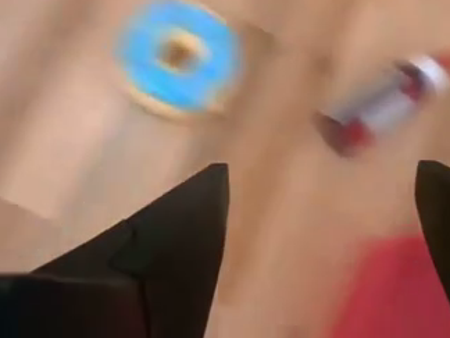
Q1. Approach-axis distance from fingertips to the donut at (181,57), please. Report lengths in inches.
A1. 7.7 inches

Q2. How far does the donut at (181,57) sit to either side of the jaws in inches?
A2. 3.2 inches left

